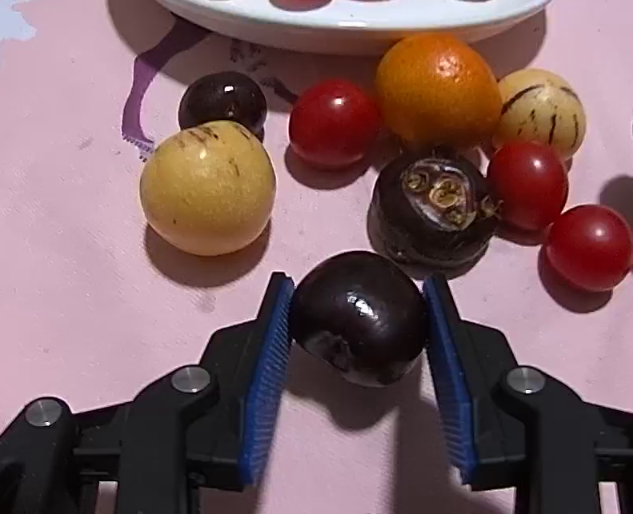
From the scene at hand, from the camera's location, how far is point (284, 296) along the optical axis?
11.4cm

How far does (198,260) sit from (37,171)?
7.7 cm

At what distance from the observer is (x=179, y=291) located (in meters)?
0.149

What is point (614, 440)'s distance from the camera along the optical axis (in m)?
0.068

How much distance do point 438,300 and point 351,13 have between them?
161 mm

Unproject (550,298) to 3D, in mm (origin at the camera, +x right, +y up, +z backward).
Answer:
(77, -16, -150)

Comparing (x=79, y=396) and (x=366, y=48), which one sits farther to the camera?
(x=366, y=48)

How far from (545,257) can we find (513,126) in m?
0.049

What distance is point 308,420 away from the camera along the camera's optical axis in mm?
131

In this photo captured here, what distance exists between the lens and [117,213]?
0.161 metres

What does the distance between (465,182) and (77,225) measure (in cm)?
13.1

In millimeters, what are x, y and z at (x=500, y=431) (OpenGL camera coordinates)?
(29, -30, -73)

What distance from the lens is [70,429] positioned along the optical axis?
0.237 ft

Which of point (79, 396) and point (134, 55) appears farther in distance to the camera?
point (134, 55)

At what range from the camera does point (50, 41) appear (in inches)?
8.06

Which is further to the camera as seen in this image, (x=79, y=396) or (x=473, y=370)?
(x=79, y=396)

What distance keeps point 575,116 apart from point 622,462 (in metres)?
0.135

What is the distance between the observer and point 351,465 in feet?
0.410

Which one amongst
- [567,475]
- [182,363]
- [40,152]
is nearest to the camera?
[567,475]

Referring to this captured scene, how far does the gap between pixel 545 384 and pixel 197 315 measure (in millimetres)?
101

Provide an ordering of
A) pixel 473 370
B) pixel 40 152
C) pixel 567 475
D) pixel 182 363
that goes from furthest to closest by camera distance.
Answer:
pixel 40 152
pixel 182 363
pixel 473 370
pixel 567 475

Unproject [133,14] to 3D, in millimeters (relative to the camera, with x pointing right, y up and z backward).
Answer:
(-97, 119, -217)

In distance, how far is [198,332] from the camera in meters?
0.143
